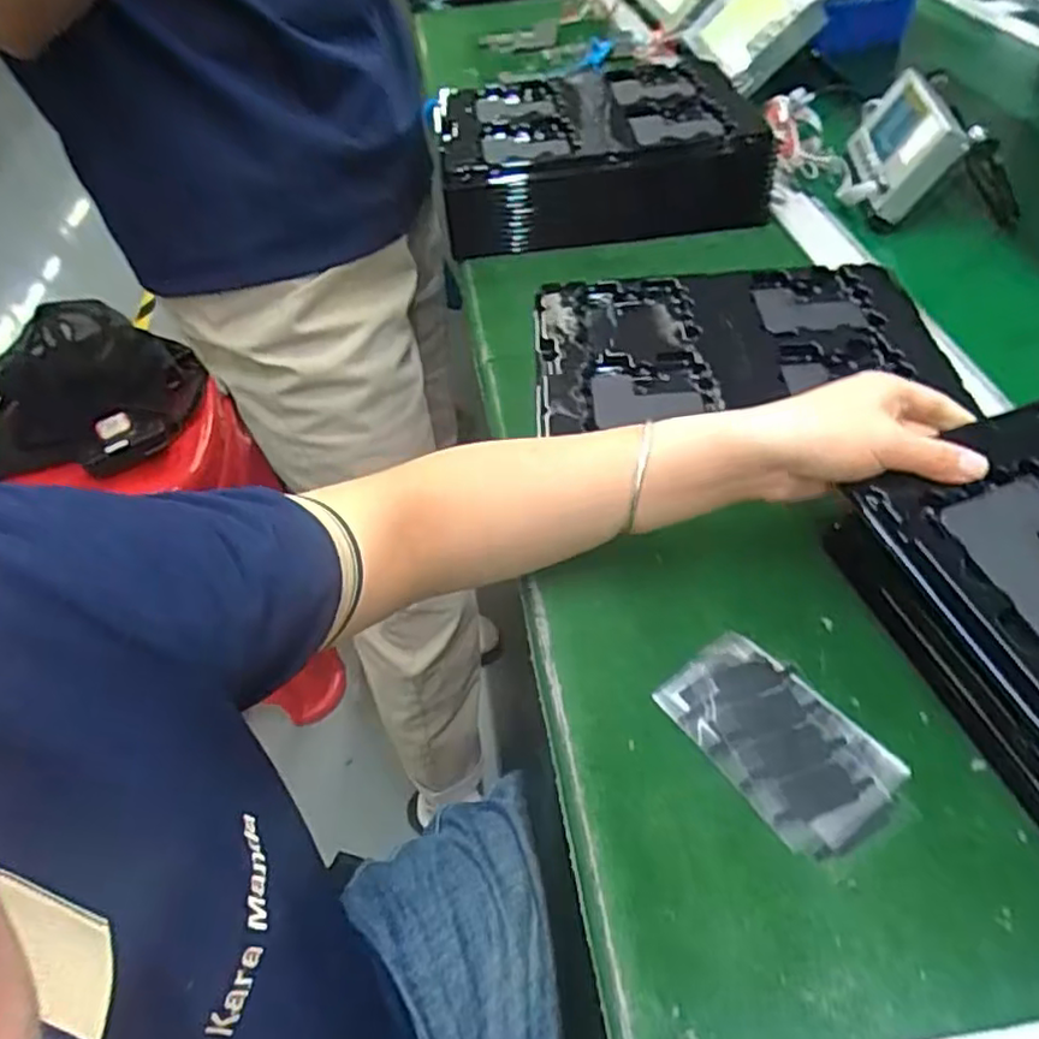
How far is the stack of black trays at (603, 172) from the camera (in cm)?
79.1
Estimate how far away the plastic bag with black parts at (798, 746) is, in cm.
37.0
